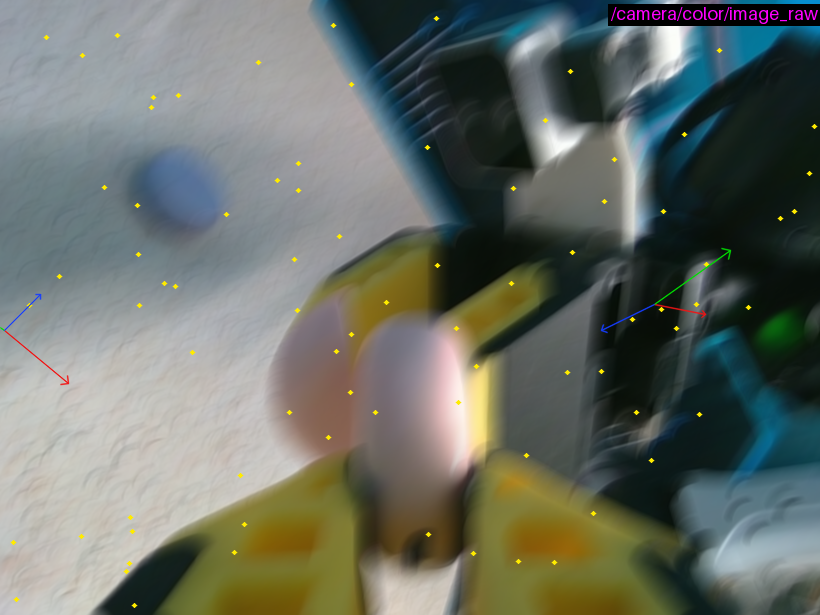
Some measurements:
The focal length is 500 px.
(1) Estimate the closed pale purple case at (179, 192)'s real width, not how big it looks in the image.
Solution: 46 mm.
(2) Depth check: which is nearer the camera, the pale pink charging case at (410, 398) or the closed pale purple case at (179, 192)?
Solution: The pale pink charging case.
